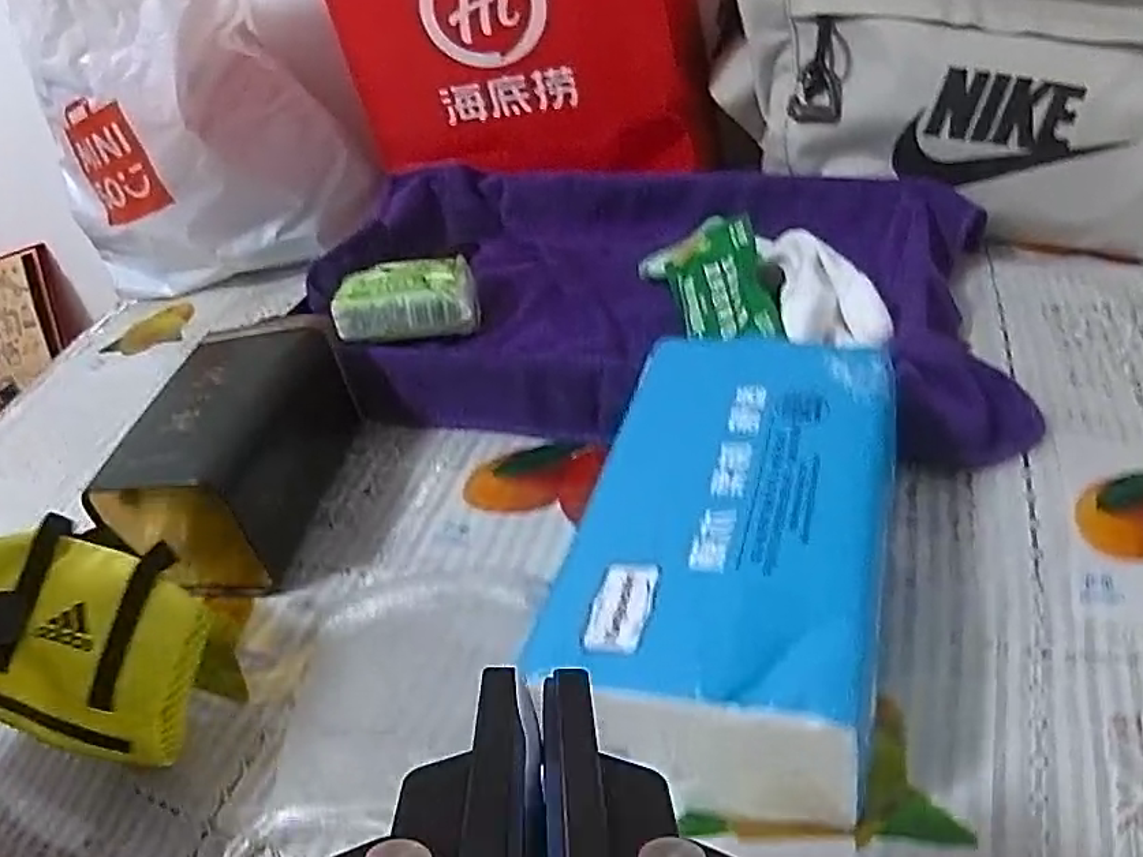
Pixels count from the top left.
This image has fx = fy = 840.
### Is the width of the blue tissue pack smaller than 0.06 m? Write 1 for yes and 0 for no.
0

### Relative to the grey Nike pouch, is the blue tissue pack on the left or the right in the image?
left

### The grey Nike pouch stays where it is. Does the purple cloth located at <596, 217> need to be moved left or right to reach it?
right

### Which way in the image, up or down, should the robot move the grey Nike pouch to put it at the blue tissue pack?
down

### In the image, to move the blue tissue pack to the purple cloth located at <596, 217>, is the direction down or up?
up

